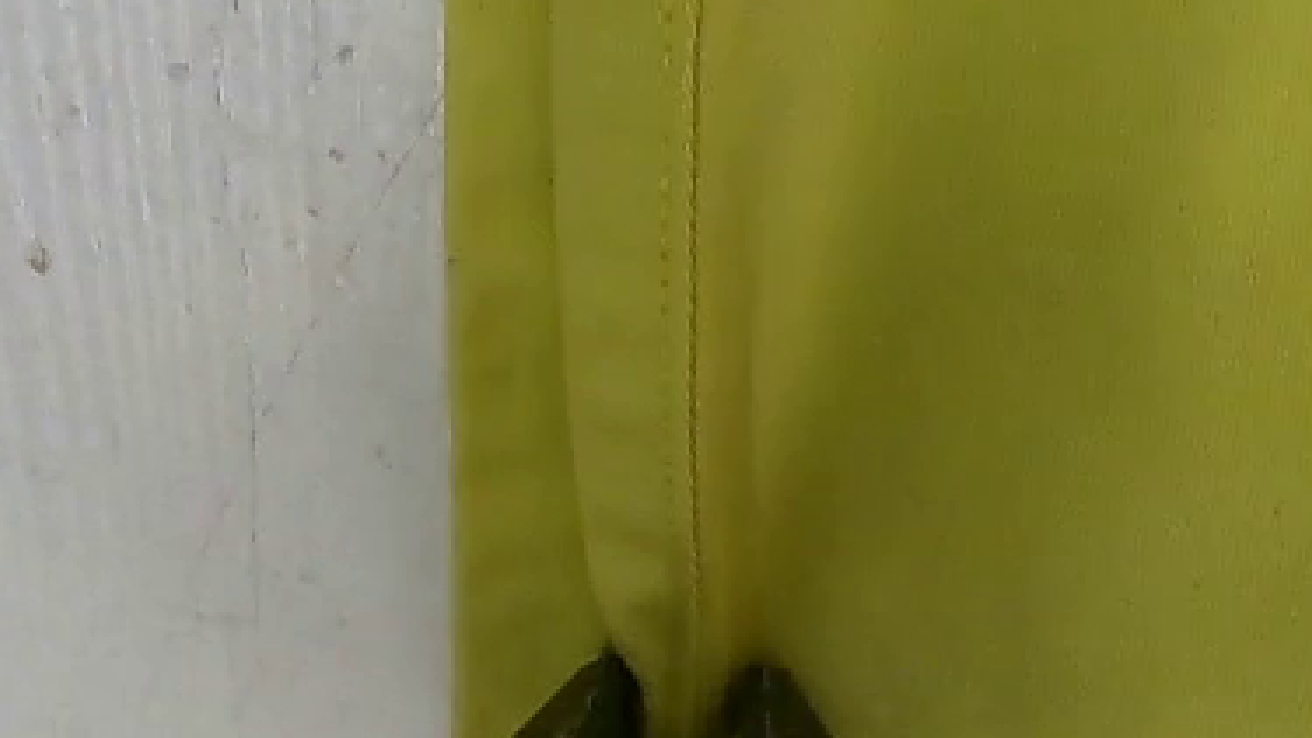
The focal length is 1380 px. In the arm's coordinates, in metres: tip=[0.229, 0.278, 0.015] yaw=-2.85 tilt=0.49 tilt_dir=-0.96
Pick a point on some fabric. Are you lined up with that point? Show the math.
Fabric: pixel (1156, 222)
Spot straight below the gripper: (684, 701)
Error right in the picture ~ 0.042 m
Error up in the picture ~ 0.054 m
Picture right, in the arm's axes = (cos(yaw), sin(yaw)) = (cos(-2.85), sin(-2.85)) = (-0.958, -0.287)
Picture up, in the arm's axes = (-sin(yaw), cos(yaw)) = (0.287, -0.958)
Move = error right * picture right + error up * picture up = 0.042 * (-0.958, -0.287) + 0.054 * (0.287, -0.958) = (-0.025, -0.064) m
New position = tip + move = (0.229, 0.278) + (-0.025, -0.064) = (0.204, 0.214) m
Distance to move = sqrt((-0.025)**2 + (-0.064)**2) = 0.069 m
Lined up (within 0.02 m)? 0.069 >= 0.02, so no
